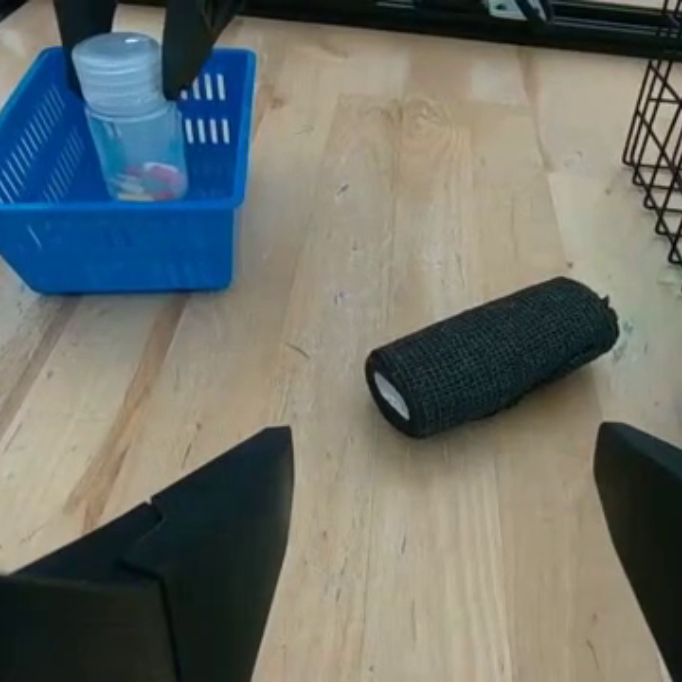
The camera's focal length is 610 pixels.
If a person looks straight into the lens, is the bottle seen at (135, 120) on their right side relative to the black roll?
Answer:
yes
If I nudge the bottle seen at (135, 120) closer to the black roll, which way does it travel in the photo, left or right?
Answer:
right
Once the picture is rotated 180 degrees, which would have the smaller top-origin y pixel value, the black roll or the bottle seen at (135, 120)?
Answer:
the black roll
